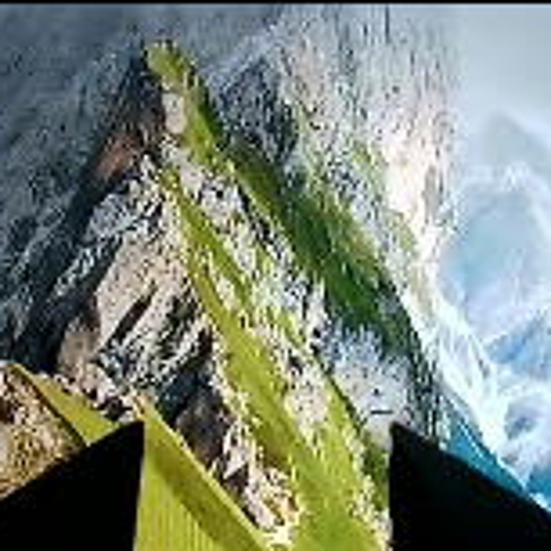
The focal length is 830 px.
what depth is the point at <387, 534> at
No need to be exact.
451 mm

So how far away from us is the point at <527, 77> in this picture? No need to be exact.
519 mm

How far is the point at <307, 459> from me, looking through this camera? No need to be exact.
471 mm

what is distance between the point at <531, 55> and the point at <387, 534>
No need to be exact.
300 mm

how far away is the point at <531, 55> from the camera in this shot
No need to be exact.
523 mm

Depth to the point at <315, 217>, please. No need to be exact.
514 mm

Camera-to-point at <250, 340> range? No need to be exact.
497 mm

